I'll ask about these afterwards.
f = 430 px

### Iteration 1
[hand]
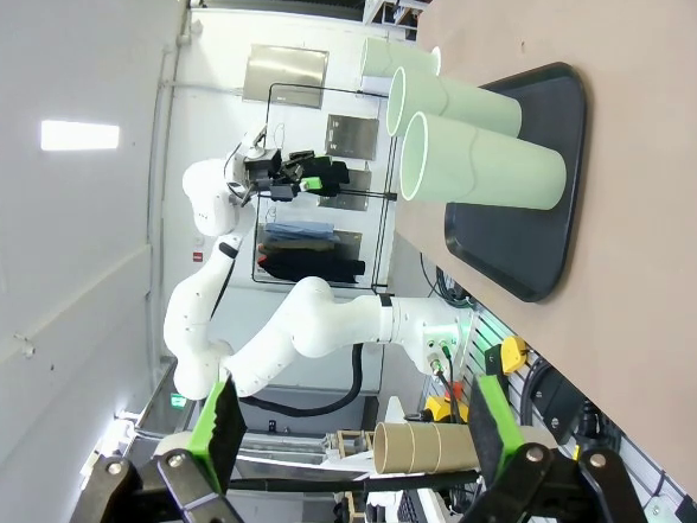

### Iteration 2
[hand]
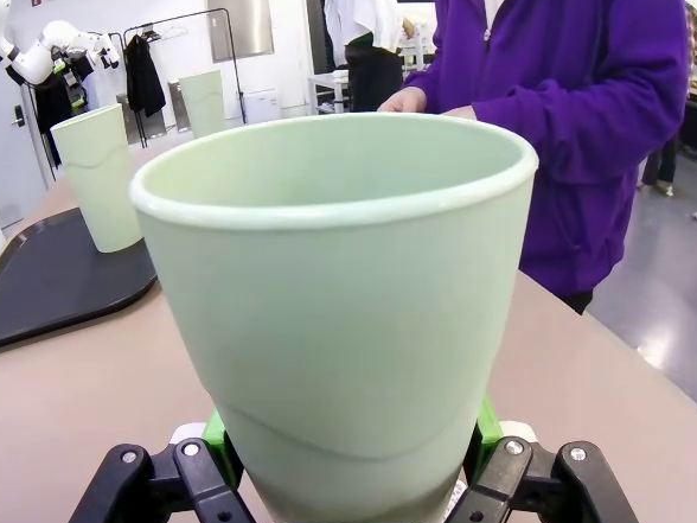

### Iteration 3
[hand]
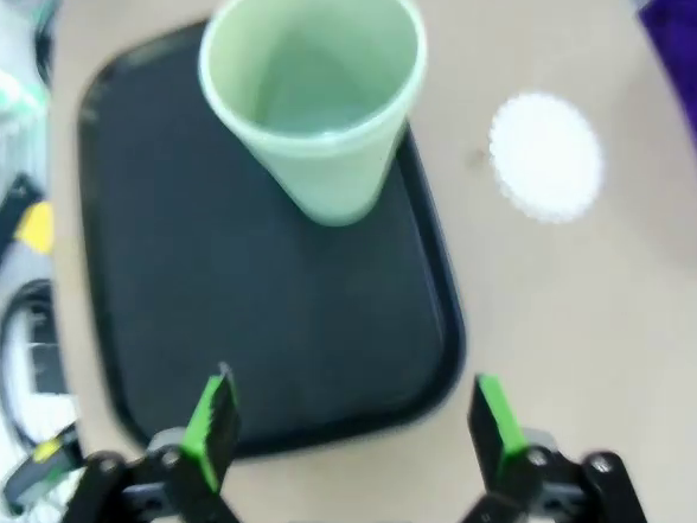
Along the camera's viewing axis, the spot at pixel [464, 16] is 0.3 metres out.
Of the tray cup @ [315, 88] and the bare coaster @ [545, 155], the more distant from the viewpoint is the bare coaster.
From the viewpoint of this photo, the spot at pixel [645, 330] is 0.3 metres away.
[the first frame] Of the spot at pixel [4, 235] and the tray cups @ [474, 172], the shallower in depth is the tray cups @ [474, 172].
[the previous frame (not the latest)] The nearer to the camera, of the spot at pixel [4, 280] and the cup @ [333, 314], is the cup @ [333, 314].
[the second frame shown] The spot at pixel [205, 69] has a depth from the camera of 3.7 metres.
